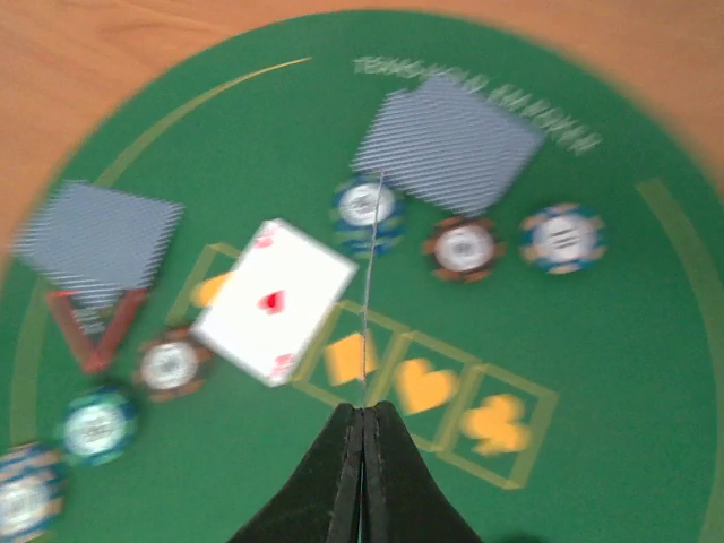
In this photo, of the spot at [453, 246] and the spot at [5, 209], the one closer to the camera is the spot at [453, 246].
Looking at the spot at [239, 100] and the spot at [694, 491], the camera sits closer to the spot at [694, 491].
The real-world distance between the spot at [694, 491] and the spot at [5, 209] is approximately 18.1 in.
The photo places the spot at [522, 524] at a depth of 9.3 in.
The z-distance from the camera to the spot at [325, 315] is 10.6 in.
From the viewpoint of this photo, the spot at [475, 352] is 10.1 in away.
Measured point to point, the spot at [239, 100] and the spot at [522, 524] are 12.4 in apart.
